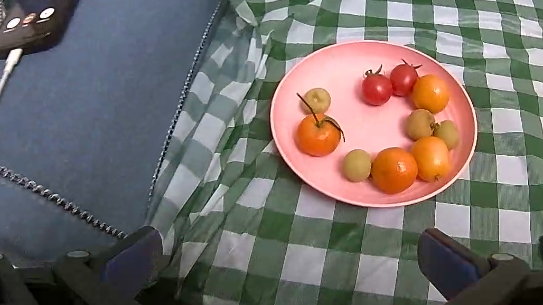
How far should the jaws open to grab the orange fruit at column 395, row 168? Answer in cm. My estimate is 4.0 cm.
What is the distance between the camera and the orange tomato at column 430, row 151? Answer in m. Estimated at 0.324 m.
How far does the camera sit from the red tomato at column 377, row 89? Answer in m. Approximately 0.378 m.
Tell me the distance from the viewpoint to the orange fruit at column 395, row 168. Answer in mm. It's roughly 317 mm from the lens.
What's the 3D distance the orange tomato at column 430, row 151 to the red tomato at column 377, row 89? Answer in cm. About 8.7 cm apart.
